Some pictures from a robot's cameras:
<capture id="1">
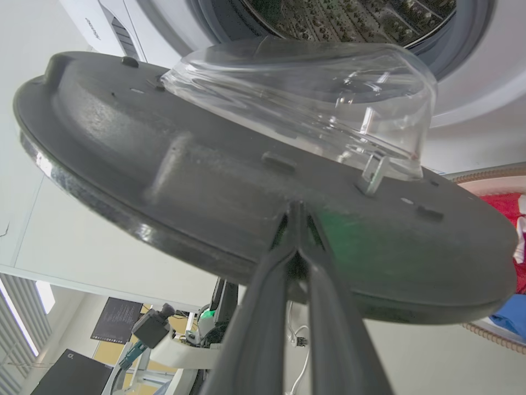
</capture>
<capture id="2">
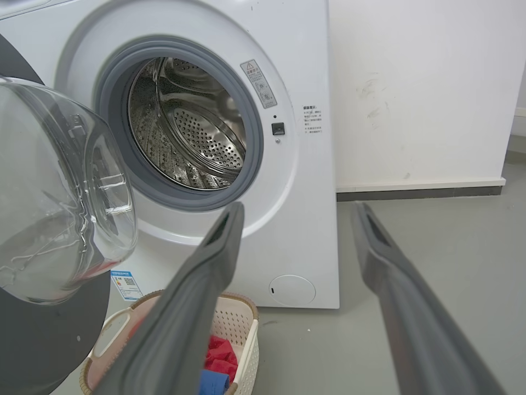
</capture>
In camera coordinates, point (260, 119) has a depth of 488 millimeters.
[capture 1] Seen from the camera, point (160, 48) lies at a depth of 445 millimeters.
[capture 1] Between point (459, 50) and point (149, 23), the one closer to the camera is point (459, 50).
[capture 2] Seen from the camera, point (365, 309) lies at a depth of 673 millimeters.
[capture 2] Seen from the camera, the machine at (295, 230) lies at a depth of 565 millimeters.
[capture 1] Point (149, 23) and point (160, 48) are 55 millimeters apart.
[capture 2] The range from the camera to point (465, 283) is 673 millimeters.
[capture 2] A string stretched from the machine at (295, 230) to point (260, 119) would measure 233 millimeters.
